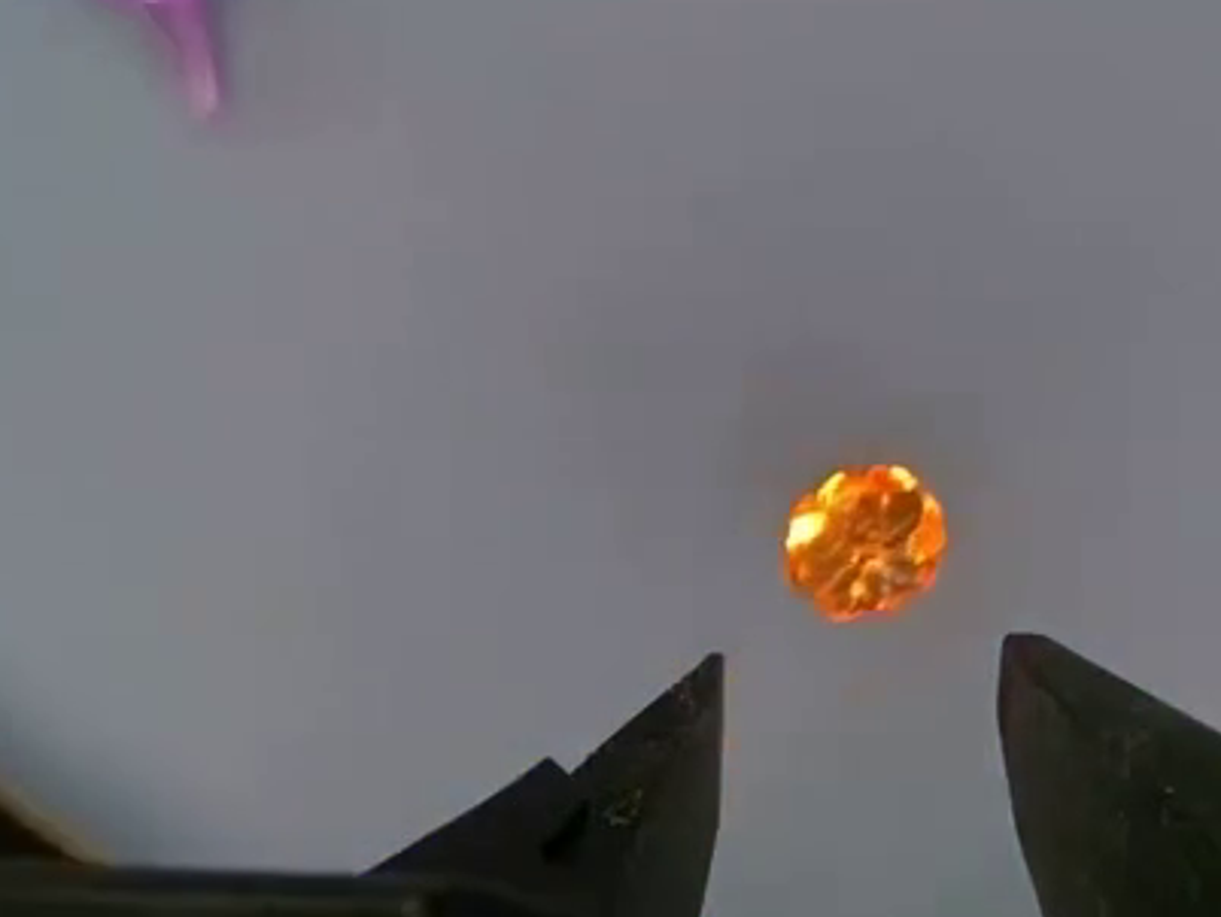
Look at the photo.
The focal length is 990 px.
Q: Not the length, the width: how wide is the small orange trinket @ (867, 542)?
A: 0.025 meters
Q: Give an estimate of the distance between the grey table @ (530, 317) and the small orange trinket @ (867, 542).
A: 0.060 meters
